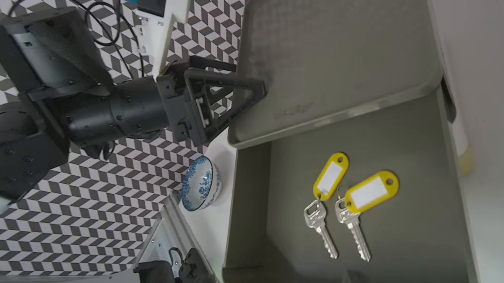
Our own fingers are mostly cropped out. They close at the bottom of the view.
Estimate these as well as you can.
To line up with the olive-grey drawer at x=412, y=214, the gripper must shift right.
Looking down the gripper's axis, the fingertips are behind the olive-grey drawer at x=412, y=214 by 8.5 cm.
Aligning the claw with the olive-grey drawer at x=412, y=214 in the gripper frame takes 11.6 cm right and 5.0 cm down.
